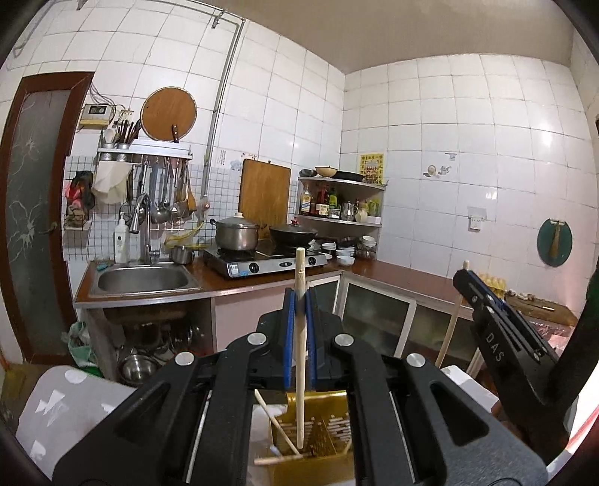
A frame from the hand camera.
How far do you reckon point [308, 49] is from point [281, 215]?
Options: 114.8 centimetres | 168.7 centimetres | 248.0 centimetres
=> 168.7 centimetres
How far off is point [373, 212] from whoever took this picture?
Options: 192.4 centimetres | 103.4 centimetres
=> 192.4 centimetres
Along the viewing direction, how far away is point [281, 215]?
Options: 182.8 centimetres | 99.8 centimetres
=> 182.8 centimetres
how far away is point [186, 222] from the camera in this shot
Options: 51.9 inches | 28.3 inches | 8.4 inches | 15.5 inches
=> 51.9 inches
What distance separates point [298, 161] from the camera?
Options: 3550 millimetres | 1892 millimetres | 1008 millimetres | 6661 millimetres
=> 1892 millimetres
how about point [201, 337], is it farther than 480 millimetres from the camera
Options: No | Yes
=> Yes
